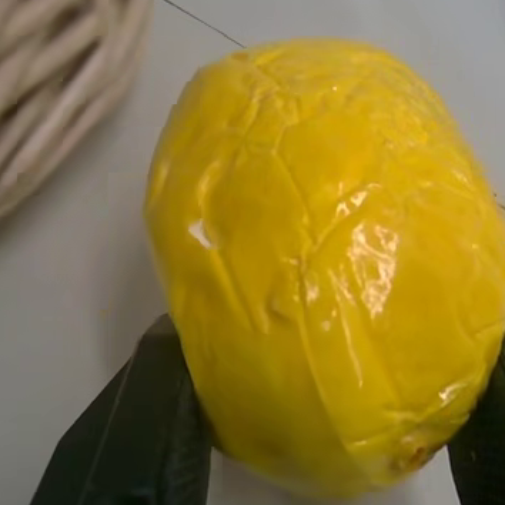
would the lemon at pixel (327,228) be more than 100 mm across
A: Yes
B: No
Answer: B
